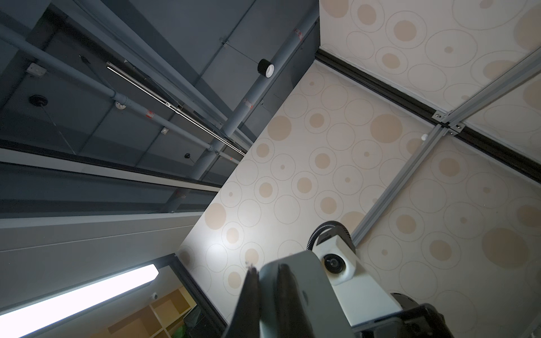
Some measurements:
Report the depth value at pixel <73, 195>.
a) 98 cm
b) 191 cm
c) 51 cm
b
Give me the direct distance from pixel <73, 195> to pixel <57, 258>.
a) 55 cm
b) 13 cm
c) 26 cm
d) 114 cm
a
Please tell me whether pixel <250, 320> or pixel <446, 135> is farther from the camera.
a) pixel <250, 320>
b) pixel <446, 135>
b
What is the depth separation between pixel <342, 97> and pixel <57, 258>, the farther of the two?
a) 93 cm
b) 177 cm
a
